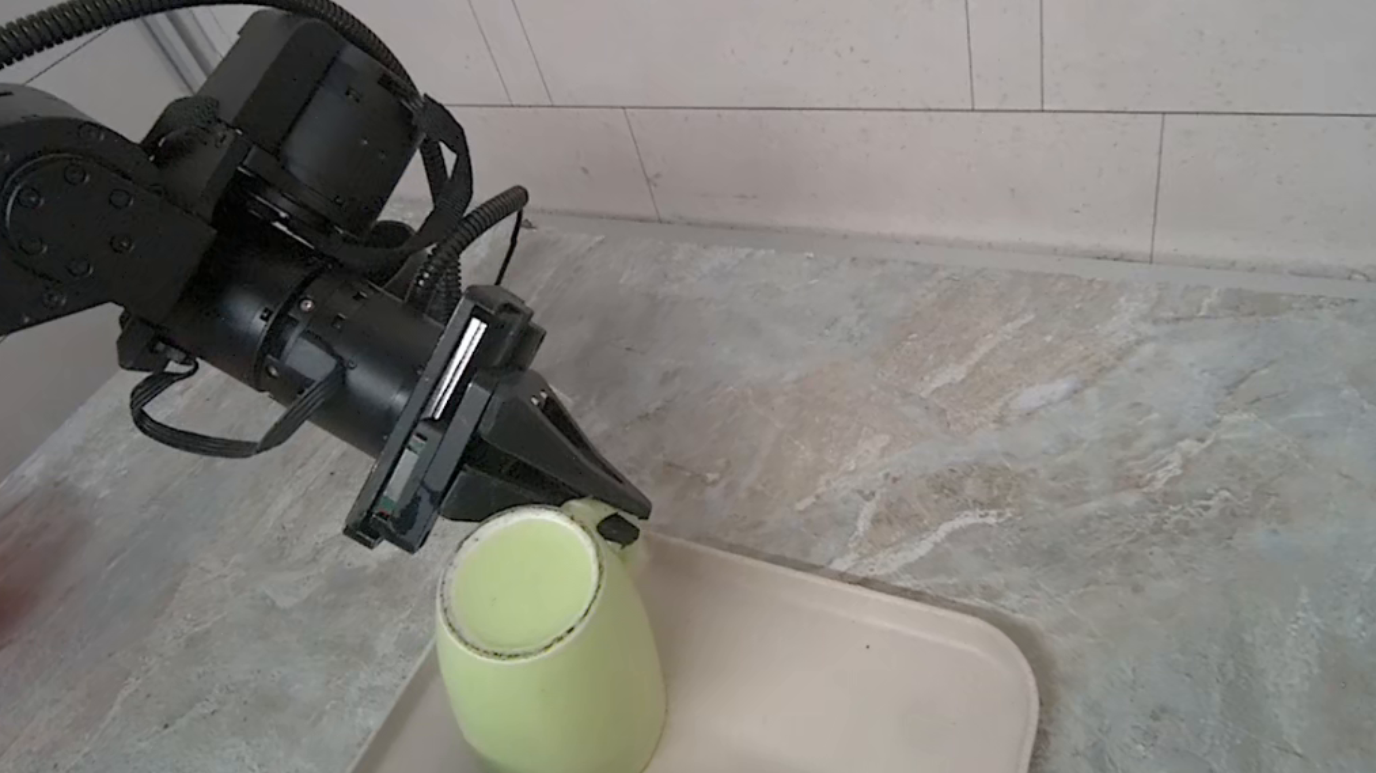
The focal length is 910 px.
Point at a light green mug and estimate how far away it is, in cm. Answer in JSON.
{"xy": [550, 666], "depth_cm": 33.2}
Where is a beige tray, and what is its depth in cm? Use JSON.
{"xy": [848, 739], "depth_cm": 37.2}
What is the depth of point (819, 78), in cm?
53.8
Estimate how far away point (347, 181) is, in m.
0.32
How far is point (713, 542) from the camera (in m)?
0.46
